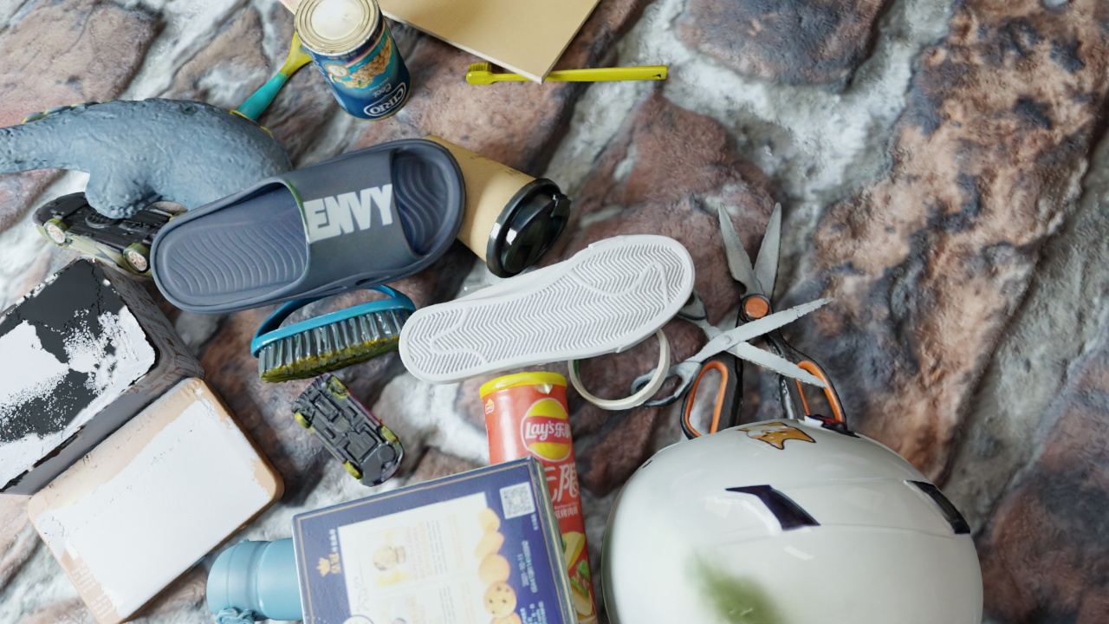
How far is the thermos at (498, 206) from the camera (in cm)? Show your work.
Opposite edges: (425, 138), (560, 190)
Real span across the line of sight ≈ 12.5 cm
Span in the image = √((560 − 425)² + (190 − 138)²) = 145 px
Focal length ≈ 800 px
Depth = focal length × real span / span in the image = 800 × 12.5 / 145 = 69.0 cm
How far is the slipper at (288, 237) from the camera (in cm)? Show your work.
Opposite edges: (151, 275), (465, 189)
Real span across the line of sight ≈ 25.5 cm
Span in the image = √((465 − 151)² + (275 − 189)²) = 326 px
Depth = focal length × real span / span in the image = 800 × 25.5 / 326 = 62.6 cm
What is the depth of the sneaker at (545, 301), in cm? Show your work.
Opposite edges: (407, 370), (692, 260)
Real span across the line of sight ≈ 25.1 cm
Span in the image = √((692 − 407)² + (370 − 260)²) = 305 px
Depth = focal length × real span / span in the image = 800 × 25.1 / 305 = 65.8 cm
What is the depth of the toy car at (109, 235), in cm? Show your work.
Opposite edges: (32, 215), (149, 259)
Real span across the line of sight ≈ 11.3 cm
Span in the image = √((149 − 32)² + (259 − 215)²) = 125 px
Depth = focal length × real span / span in the image = 800 × 11.3 / 125 = 72.3 cm
